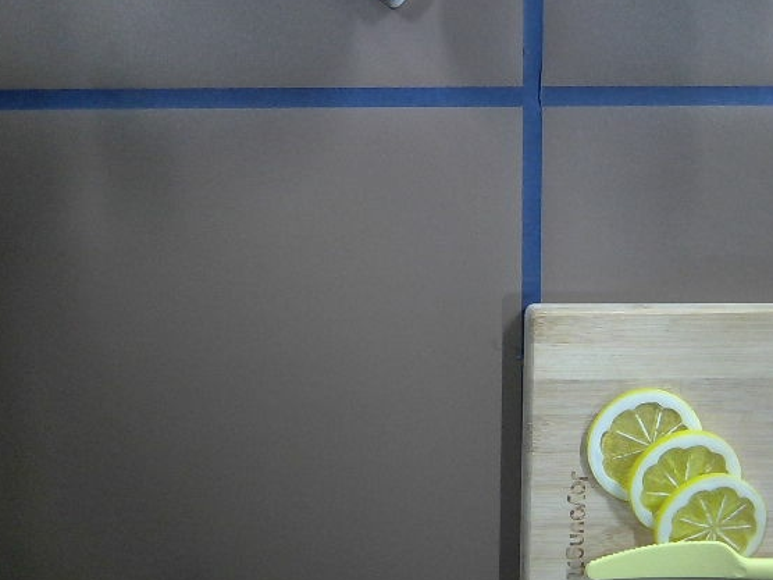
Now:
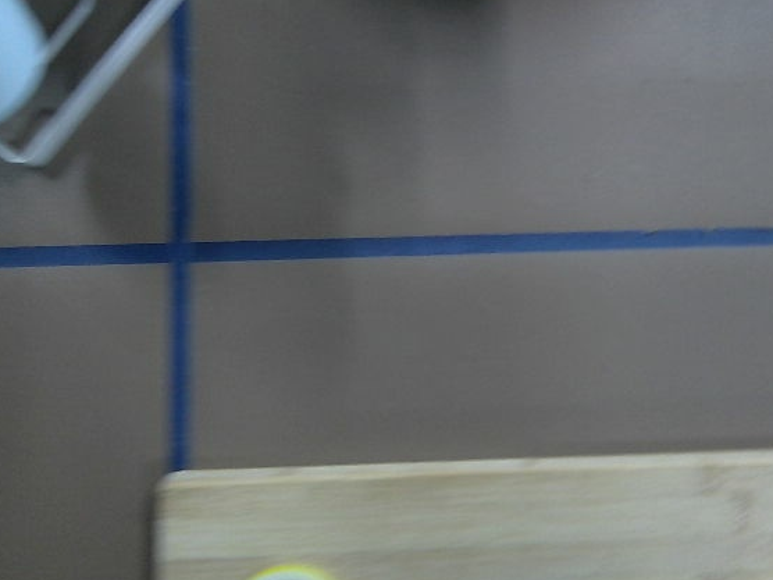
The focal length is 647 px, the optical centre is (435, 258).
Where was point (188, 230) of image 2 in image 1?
[538, 74]
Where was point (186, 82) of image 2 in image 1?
out of view
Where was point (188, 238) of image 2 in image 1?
[538, 82]
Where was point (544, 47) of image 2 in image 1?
out of view
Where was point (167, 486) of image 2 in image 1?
[538, 313]
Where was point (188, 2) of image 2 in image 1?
out of view
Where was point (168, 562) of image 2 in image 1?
[540, 381]
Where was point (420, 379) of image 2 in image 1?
[759, 222]
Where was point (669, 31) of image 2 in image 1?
out of view
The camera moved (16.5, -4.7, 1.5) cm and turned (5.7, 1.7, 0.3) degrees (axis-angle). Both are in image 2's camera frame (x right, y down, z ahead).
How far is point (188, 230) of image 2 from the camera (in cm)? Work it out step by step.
Match in image 1: (538, 74)
Lens distortion: small
Corrected for the turn = (538, 74) rotated by (-5.7, -1.7, -0.3) degrees = (516, 142)
Parallax in x = 516 - 188 = 328 px
Pixels from centre = 516 - 435 = 81 px
Depth = (focal length * move right - pixels from centre * move ahead) / parallax = (647 * 16.5 - 81 * 1.5) / 328 = (10675.5 - 121.5) / 328 = 10554 / 328 = 32.2 cm
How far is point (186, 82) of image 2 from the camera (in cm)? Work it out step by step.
Match in image 1: out of view, so can't triangulate
Estimated depth: about 32.1 cm
